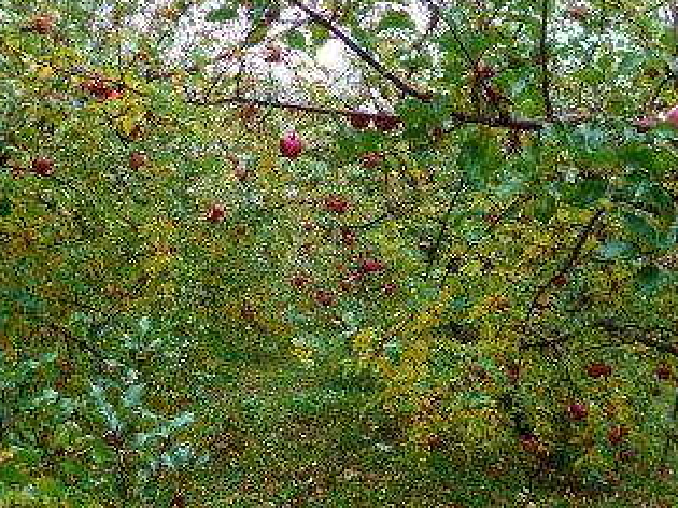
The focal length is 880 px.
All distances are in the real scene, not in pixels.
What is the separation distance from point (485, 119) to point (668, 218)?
1.37ft

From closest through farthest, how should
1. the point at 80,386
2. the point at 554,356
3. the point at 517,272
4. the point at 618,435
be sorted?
the point at 80,386 → the point at 517,272 → the point at 554,356 → the point at 618,435

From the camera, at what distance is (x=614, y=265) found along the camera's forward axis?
5197 millimetres

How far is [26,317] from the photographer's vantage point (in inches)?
147

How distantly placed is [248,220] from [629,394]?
3.42m

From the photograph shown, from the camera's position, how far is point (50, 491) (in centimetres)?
169

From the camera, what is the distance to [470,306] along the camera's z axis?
510 cm

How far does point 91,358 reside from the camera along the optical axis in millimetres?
4402

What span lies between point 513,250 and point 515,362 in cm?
76

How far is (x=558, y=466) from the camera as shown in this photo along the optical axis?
405 inches

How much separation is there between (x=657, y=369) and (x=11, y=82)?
518 centimetres

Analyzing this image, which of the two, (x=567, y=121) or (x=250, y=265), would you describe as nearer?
(x=567, y=121)

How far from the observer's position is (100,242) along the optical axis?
211 inches

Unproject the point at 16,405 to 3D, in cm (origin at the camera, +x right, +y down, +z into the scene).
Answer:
(-71, 33, 187)

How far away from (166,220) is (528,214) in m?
2.52

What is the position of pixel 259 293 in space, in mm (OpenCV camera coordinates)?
(-912, 452, 9967)

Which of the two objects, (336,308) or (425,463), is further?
(425,463)

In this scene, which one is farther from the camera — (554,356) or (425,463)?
(425,463)

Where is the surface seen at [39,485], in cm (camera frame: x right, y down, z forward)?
(-59, 45, 168)

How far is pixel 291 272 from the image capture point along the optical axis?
10.7 m

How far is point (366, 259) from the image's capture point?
783 centimetres

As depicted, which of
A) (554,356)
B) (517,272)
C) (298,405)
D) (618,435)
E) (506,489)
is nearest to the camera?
(517,272)

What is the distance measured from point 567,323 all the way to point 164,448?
3469 mm
